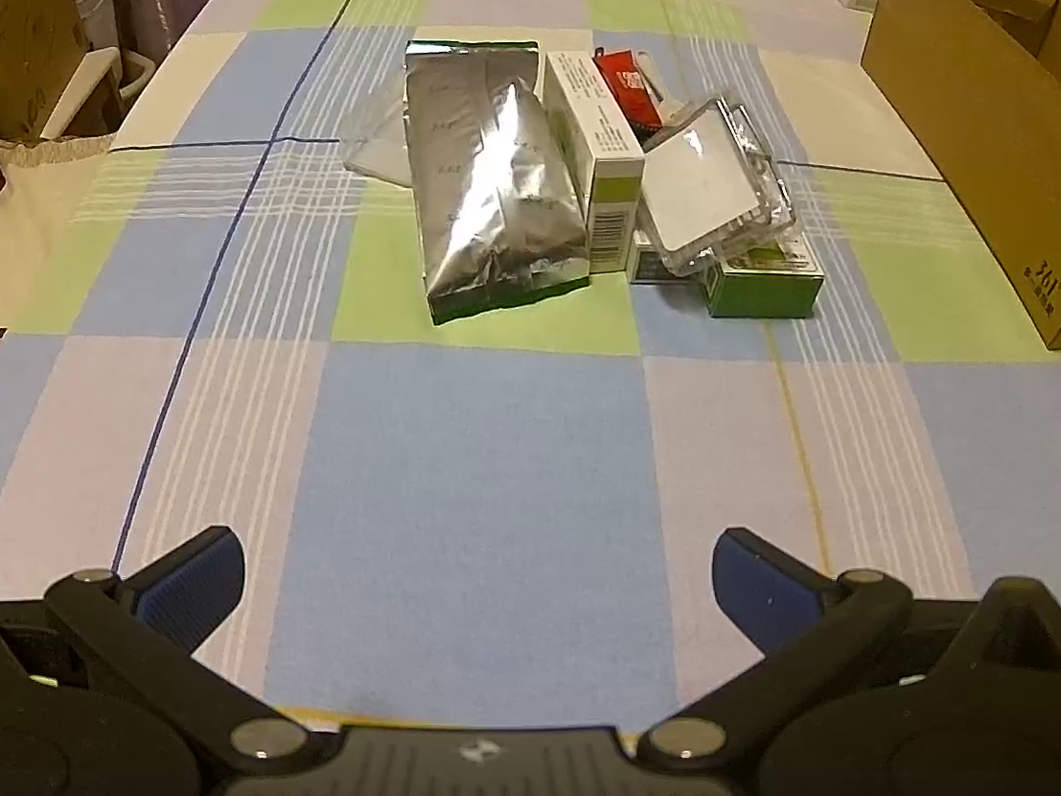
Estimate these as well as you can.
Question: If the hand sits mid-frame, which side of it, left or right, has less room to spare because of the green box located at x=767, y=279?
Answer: right

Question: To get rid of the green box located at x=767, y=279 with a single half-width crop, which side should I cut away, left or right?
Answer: right

